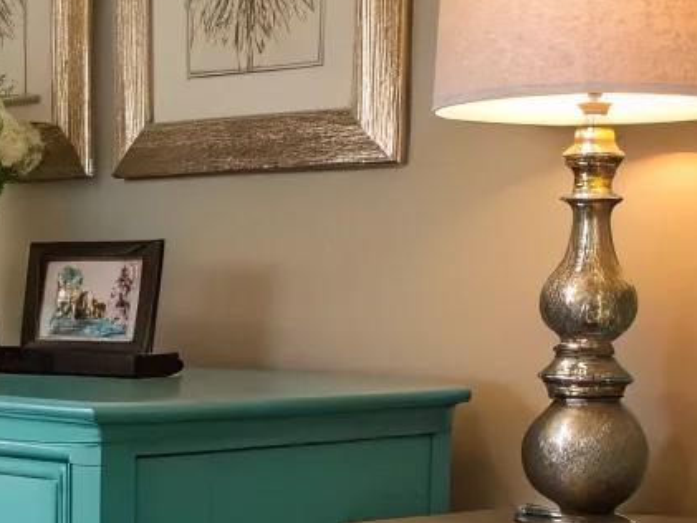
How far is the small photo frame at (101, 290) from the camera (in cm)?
268.8
